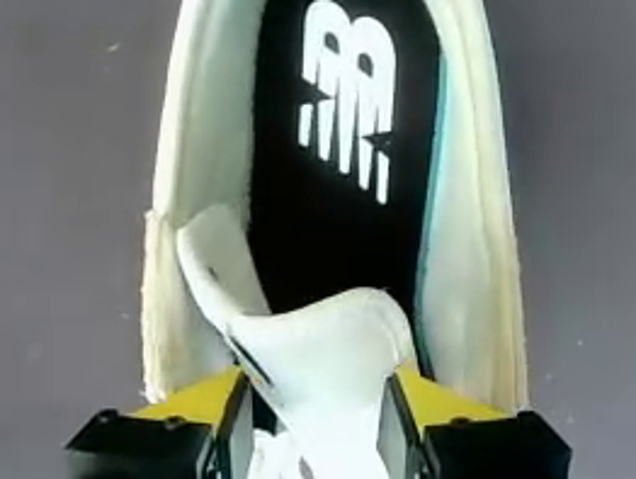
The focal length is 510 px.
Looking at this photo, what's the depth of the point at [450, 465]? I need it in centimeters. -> about 7.8 centimeters
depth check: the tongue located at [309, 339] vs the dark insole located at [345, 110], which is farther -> the dark insole
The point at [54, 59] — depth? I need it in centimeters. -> about 18.9 centimeters
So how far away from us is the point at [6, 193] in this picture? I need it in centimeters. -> about 20.9 centimeters
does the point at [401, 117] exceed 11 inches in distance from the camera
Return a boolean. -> false
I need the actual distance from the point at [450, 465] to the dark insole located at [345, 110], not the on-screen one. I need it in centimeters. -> about 10.5 centimeters
